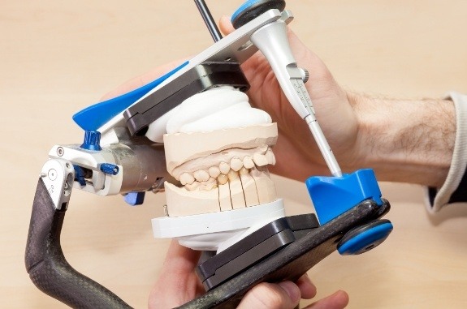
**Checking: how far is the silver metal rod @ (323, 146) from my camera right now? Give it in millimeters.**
503 mm

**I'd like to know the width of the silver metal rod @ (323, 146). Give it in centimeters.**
0.6 cm

